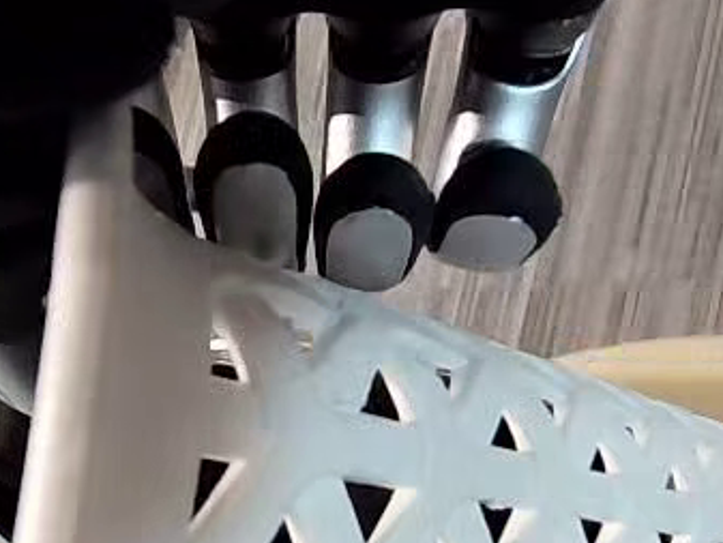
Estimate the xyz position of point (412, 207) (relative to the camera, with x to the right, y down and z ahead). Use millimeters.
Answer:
(8, -10, 105)

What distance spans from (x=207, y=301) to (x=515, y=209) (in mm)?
60

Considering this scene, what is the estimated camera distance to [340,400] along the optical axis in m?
0.079

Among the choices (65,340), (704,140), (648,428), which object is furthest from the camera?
(704,140)

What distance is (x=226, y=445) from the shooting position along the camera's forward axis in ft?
0.218

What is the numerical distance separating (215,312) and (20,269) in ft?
0.070

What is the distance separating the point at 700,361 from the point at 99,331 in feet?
1.005

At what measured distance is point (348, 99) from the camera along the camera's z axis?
0.343 ft

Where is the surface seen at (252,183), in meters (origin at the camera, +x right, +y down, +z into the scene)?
(-0.017, -0.013, 0.098)

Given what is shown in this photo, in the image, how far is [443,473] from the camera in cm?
8.9

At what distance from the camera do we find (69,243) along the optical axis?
0.059 m

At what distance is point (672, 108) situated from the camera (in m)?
0.916

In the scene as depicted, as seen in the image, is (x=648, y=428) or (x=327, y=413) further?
(x=648, y=428)

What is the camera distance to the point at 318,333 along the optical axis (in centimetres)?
8.1

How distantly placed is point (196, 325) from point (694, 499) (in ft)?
0.395

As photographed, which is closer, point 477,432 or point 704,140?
point 477,432

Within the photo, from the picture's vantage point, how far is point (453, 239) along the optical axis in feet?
0.372

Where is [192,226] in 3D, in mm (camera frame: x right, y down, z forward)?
(-25, -7, 94)

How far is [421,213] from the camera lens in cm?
10.7

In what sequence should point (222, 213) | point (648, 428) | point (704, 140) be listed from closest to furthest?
1. point (222, 213)
2. point (648, 428)
3. point (704, 140)

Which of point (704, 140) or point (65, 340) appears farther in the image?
point (704, 140)

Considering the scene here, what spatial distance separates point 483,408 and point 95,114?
0.222ft

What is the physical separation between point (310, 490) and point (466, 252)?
56 mm
